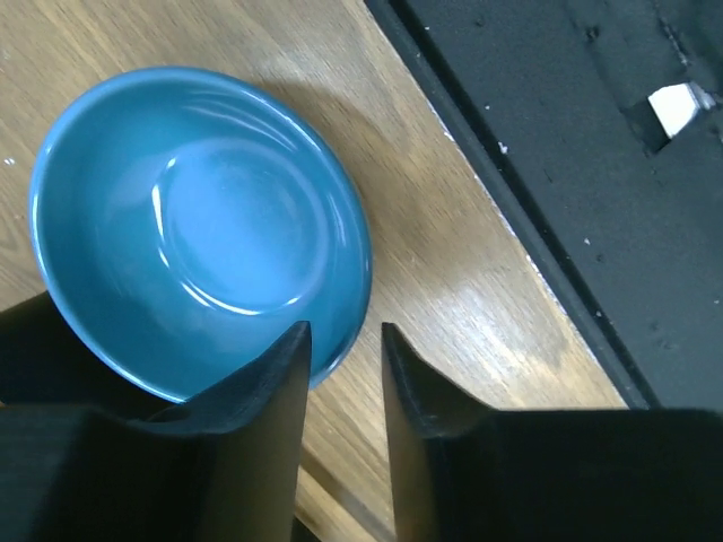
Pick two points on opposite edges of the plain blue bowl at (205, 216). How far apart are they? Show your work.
Actual size ≈ 11.2 cm
Edge pixels: (32, 249), (364, 213)
Size in the image = √((364 - 32)² + (249 - 213)²) = 334 px
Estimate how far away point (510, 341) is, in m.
0.186
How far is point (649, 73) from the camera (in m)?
0.143
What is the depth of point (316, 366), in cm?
15.3
